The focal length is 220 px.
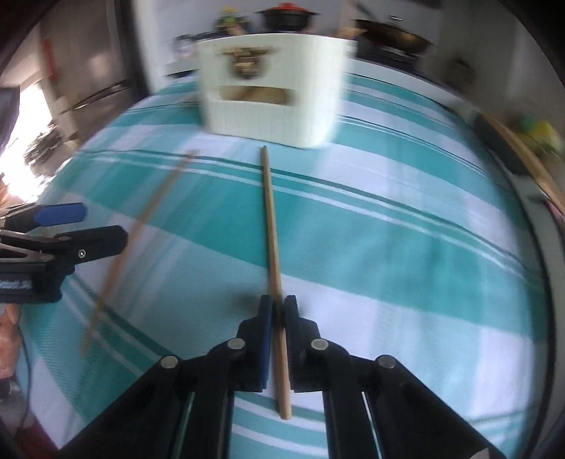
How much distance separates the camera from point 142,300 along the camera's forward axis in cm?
12.4

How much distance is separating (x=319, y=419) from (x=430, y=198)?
214 millimetres

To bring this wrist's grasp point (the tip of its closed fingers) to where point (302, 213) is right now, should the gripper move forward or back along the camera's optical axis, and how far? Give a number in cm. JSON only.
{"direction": "forward", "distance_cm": 3.6}

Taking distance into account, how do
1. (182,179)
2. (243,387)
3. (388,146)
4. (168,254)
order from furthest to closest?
(388,146) > (182,179) > (168,254) > (243,387)

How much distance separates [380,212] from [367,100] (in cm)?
31.3

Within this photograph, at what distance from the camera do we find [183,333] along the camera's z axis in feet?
0.37

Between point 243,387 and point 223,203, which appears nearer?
point 243,387

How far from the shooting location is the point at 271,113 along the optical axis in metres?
0.19

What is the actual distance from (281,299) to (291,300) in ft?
0.05

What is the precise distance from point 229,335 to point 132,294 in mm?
77

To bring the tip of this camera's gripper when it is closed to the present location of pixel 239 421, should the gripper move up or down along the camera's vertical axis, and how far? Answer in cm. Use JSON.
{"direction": "down", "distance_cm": 5.9}

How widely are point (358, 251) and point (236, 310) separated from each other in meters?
0.09

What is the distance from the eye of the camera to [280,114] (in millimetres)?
189

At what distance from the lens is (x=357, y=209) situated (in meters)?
0.17

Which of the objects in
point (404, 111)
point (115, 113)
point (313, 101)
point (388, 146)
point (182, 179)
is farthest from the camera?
point (115, 113)

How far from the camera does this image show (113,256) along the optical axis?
0.14 m

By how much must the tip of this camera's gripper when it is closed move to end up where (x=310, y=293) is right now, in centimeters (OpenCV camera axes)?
(1.9, -0.6, 0.1)

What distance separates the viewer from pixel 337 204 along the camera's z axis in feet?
0.56

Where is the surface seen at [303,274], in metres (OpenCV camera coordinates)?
(0.016, 0.019, 0.137)

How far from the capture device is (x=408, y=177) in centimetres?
19.5

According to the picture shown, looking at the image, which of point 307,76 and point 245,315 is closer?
point 245,315

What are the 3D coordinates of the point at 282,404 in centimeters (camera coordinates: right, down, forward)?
(0.2, 8.6, 9.3)

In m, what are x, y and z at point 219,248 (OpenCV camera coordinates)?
(-0.041, 0.003, 0.148)

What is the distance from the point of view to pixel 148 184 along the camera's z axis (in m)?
0.19

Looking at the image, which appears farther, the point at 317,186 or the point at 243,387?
the point at 317,186

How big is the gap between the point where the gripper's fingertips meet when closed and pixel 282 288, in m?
0.009

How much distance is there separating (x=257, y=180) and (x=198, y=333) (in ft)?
0.44
